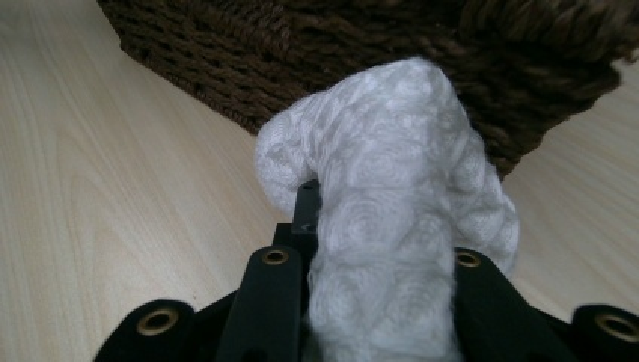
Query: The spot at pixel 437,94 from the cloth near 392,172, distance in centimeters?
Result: 2.3 centimeters
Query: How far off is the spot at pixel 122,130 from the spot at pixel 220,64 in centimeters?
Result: 8.6 centimeters
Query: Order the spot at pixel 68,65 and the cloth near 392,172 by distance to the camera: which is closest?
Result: The cloth near 392,172
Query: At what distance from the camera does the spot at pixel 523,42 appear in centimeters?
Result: 6.9 centimeters
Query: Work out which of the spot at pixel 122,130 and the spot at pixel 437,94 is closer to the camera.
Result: The spot at pixel 437,94
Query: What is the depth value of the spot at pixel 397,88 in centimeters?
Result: 7.6 centimeters
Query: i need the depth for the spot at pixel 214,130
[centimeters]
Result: 20.3 centimeters
